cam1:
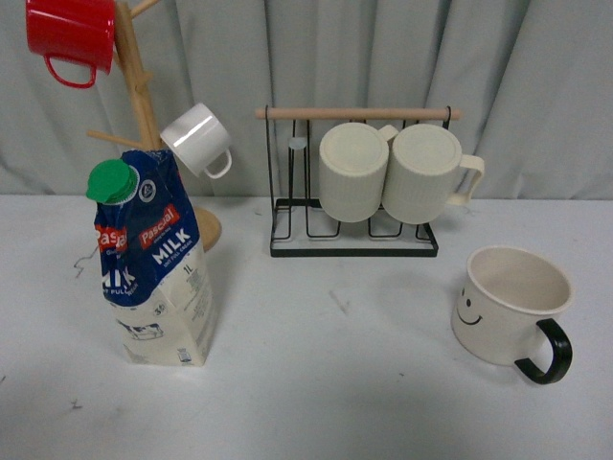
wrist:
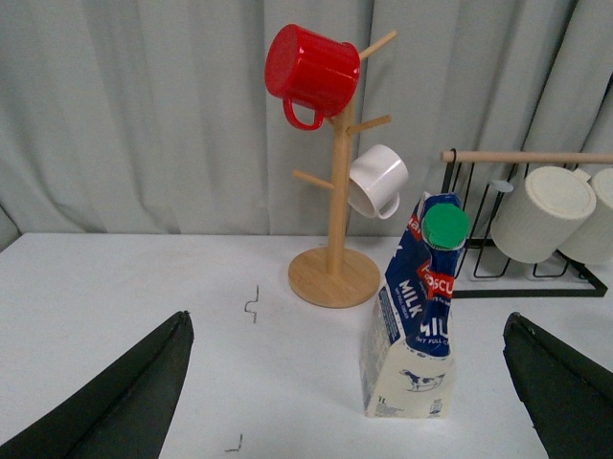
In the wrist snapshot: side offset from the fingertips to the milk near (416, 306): Right by 7 centimeters
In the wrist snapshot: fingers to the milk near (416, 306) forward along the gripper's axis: 14 centimeters
